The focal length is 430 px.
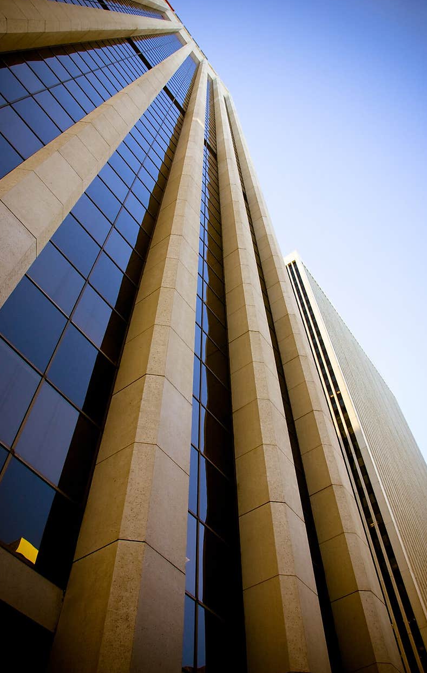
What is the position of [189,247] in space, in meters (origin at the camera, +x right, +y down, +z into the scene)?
(-0.93, -3.37, 16.33)

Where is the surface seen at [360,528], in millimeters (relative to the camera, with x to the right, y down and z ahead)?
(5198, 6780, 14855)

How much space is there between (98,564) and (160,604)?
4.12 ft

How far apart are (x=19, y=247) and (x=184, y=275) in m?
6.86

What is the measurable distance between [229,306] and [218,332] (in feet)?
7.15

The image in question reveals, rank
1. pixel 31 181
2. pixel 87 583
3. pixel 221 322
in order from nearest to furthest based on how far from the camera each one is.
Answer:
pixel 87 583 < pixel 31 181 < pixel 221 322

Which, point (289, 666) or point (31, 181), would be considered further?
point (31, 181)

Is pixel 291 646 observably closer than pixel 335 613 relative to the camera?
Yes

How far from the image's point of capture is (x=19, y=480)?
7.78m

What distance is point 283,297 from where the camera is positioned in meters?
23.7

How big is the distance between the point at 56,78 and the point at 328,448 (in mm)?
18352

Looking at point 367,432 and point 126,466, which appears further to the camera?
point 367,432

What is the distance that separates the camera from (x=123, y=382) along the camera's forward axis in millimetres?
11046

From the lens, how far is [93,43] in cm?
2713

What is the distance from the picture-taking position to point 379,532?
6176 cm

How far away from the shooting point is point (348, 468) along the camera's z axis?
64764 mm

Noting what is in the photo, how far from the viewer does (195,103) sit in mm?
36160

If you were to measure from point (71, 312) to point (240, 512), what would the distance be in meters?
7.25

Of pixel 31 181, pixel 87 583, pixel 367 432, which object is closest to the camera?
pixel 87 583

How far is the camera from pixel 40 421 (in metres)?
8.87

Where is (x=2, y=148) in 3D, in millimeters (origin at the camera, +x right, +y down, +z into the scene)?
(-5957, -5297, 12187)

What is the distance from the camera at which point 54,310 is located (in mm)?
10819

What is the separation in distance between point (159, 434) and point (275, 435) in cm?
519
